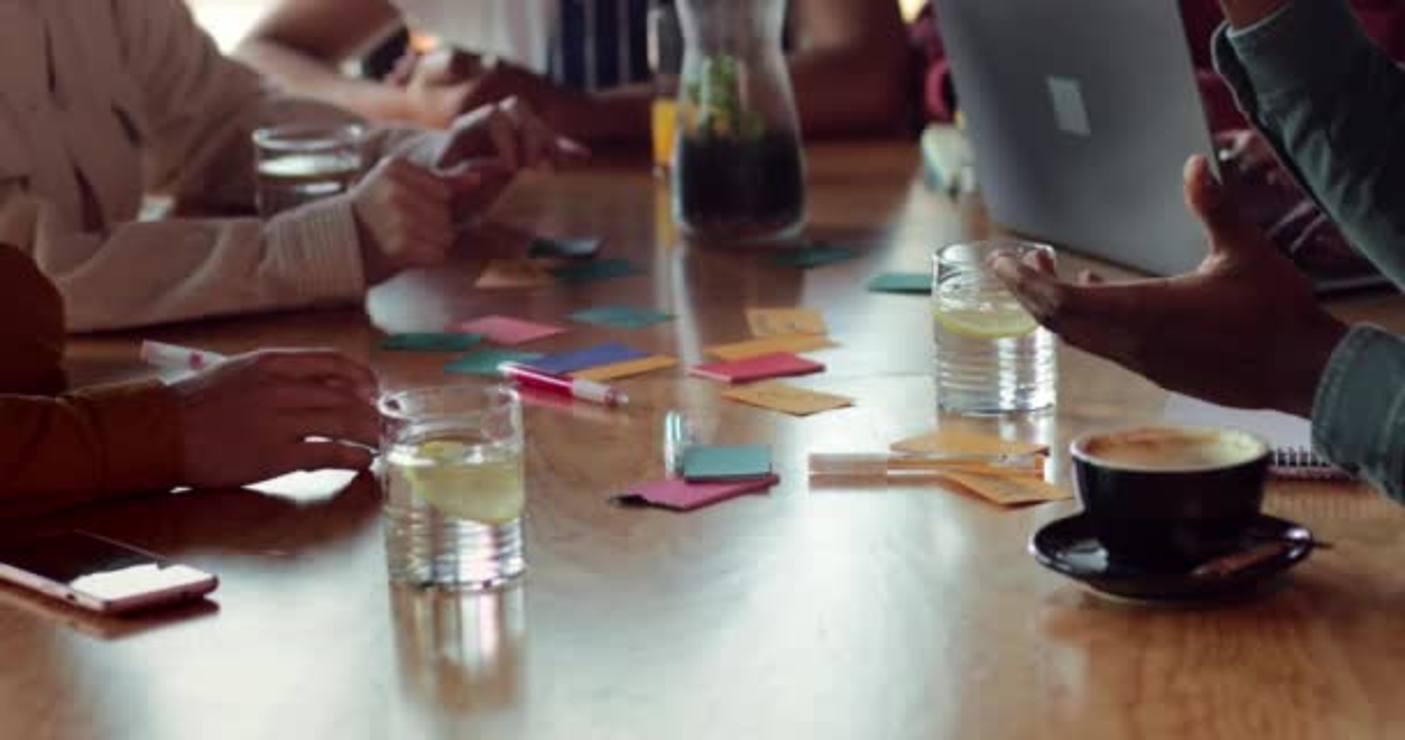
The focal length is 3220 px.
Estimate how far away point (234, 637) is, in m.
1.568
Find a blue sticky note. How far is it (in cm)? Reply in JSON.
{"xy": [588, 359], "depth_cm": 203.8}
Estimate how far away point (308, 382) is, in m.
1.823
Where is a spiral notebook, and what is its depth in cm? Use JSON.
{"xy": [1267, 428], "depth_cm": 177.9}
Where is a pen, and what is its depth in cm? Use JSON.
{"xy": [920, 465], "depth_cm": 178.1}
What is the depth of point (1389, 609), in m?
1.552
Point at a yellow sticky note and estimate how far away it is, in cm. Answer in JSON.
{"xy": [967, 445], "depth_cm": 180.8}
